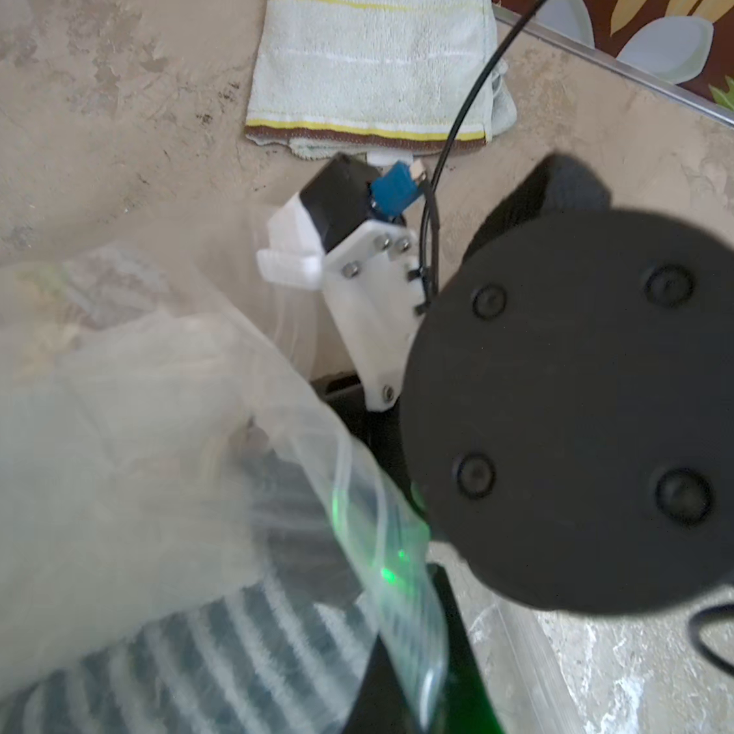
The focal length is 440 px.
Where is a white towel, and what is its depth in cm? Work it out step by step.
Pixel: (379, 30)
Edge pixels: (257, 58), (487, 58)
Apparent size = 487 - 257 = 230 px
True size ≈ 17.0 cm
Distance from the camera = focal length * true size / apparent size = 440 * 17.0 / 230 = 32.5 cm
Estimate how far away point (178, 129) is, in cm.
32.0
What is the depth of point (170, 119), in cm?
32.3
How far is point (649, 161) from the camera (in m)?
0.338
